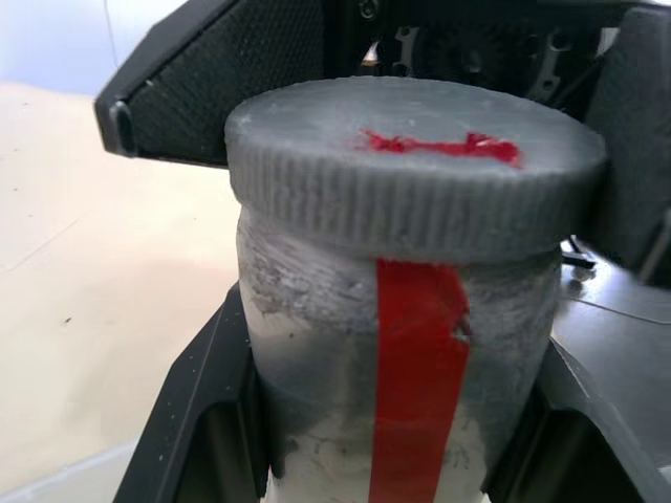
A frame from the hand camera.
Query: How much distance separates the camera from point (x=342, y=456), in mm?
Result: Around 60 mm.
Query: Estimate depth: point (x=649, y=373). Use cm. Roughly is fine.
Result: Around 25 cm.
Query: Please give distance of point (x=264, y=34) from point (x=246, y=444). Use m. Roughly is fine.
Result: Around 0.06 m.
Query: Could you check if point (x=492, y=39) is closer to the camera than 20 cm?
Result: Yes.
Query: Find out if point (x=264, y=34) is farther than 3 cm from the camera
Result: Yes.
